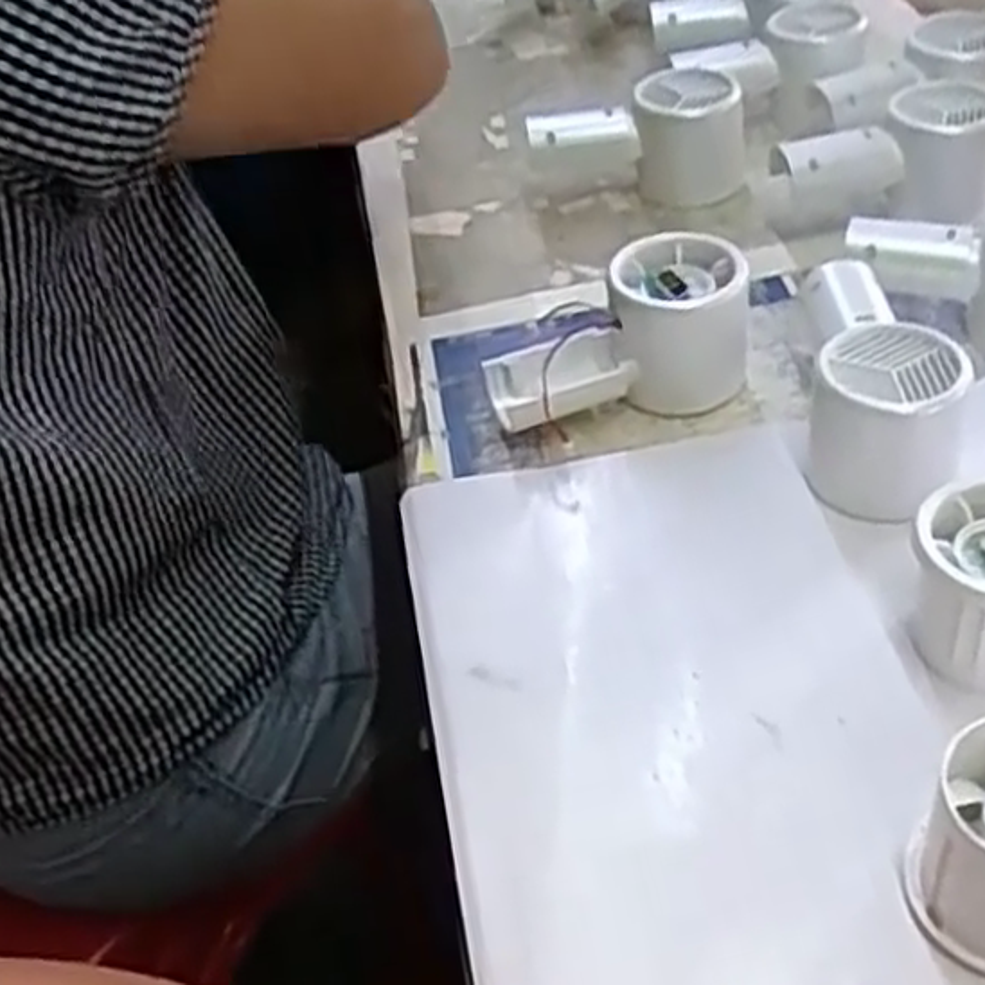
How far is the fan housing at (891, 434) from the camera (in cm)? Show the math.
Opposite edges: (889, 322), (889, 522)
Actual size ≈ 7.7 cm
Size in the image = 522 - 322 = 200 px
Focal length ≈ 1250 px
Distance from the camera = focal length × actual size / size in the image = 1250 × 7.7 / 200 = 48.1 cm
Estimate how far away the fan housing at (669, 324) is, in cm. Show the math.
Opposite edges: (677, 230), (677, 417)
Actual size ≈ 7.9 cm
Size in the image = 417 - 230 = 187 px
Distance from the camera = focal length × actual size / size in the image = 1250 × 7.9 / 187 = 52.8 cm
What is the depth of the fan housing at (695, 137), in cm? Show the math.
Opposite edges: (688, 68), (688, 209)
Actual size ≈ 7.5 cm
Size in the image = 209 - 68 = 141 px
Distance from the camera = focal length × actual size / size in the image = 1250 × 7.5 / 141 = 66.5 cm
